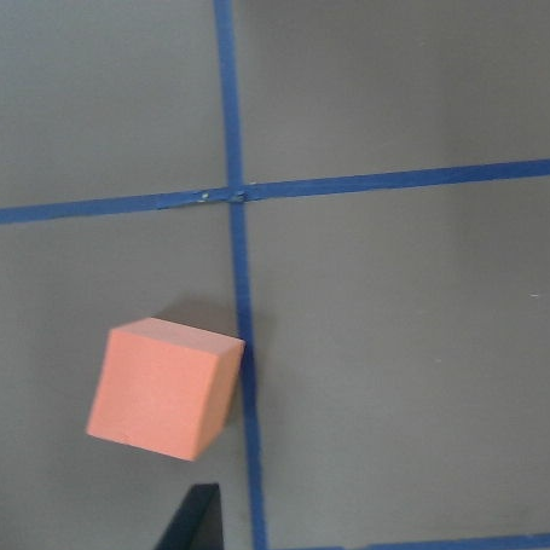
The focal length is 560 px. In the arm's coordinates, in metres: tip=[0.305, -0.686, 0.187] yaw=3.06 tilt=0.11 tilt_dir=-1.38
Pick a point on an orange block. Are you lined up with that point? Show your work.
Orange block: pixel (166, 389)
Spot straight below the gripper: (378, 384)
Error right in the image ≈ -0.114 m
Error up in the image ≈ 0.010 m
Image right, in the arm's axes = (cos(yaw), sin(yaw)) = (cos(3.06), sin(3.06)) = (-0.997, 0.082)
Image up, in the arm's axes = (-sin(yaw), cos(yaw)) = (-0.082, -0.997)
Move = error right × image right + error up × image up = -0.114 × (-0.997, 0.082) + 0.010 × (-0.082, -0.997) = (0.113, -0.019) m
Goal = tip + move = (0.305, -0.686) + (0.113, -0.019) = (0.418, -0.705) m
Distance to move = √(0.113² + (-0.019)²) = 0.115 m
Lined up (within 0.02 m)? 0.115 ≥ 0.02, so no
